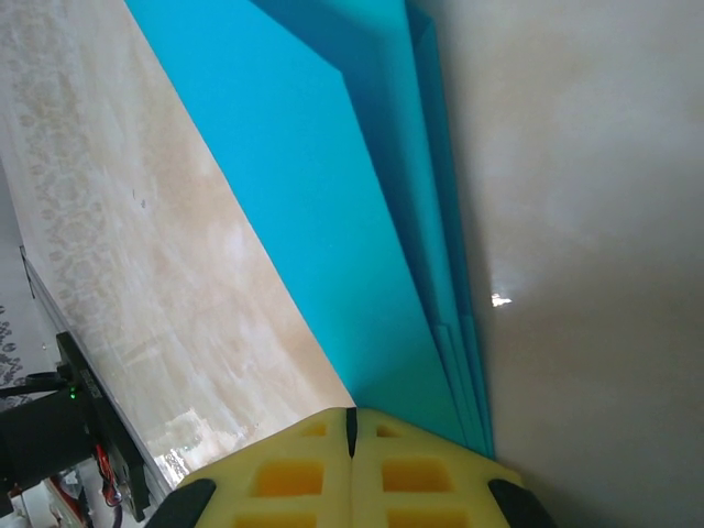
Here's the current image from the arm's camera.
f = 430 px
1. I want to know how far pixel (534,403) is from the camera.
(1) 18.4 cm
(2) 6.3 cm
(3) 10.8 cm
(2)
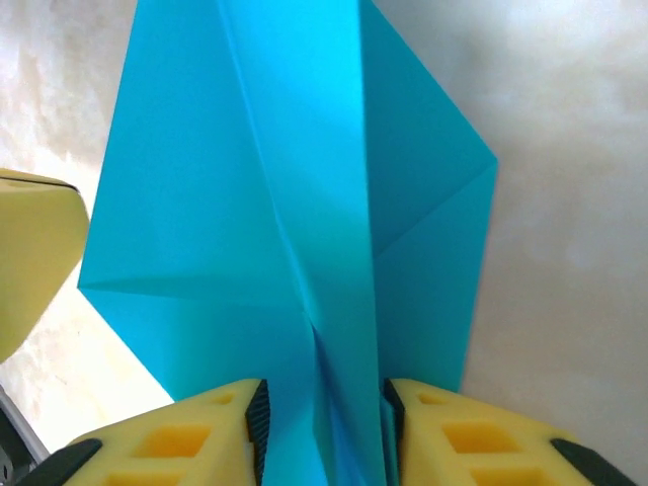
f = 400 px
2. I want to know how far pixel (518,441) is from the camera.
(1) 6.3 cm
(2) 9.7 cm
(1)
